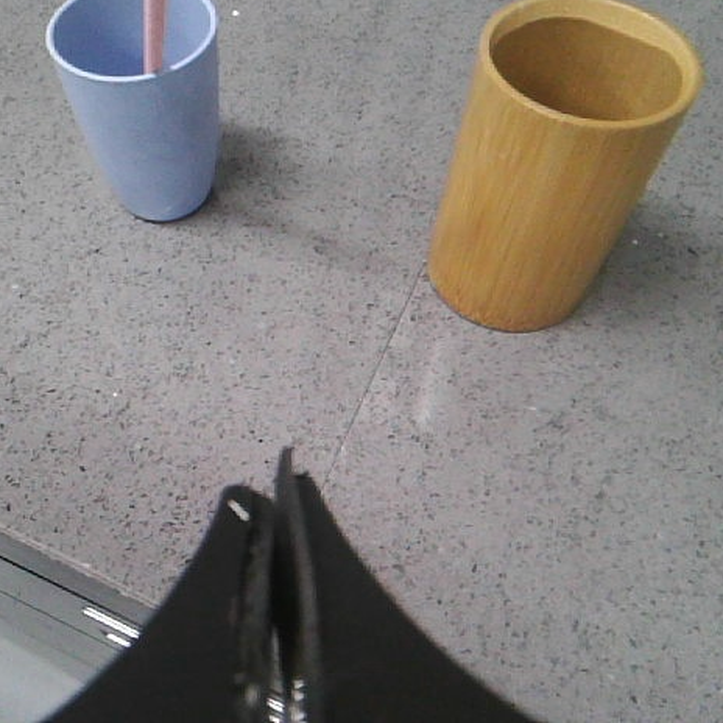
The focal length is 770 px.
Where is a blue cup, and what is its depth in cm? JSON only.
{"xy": [148, 123], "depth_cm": 35.2}
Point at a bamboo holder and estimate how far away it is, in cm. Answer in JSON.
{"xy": [585, 84], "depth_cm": 33.6}
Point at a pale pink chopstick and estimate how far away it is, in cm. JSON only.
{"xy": [156, 7], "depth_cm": 29.5}
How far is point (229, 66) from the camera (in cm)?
50.4
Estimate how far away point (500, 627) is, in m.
0.30
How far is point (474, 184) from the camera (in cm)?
32.0
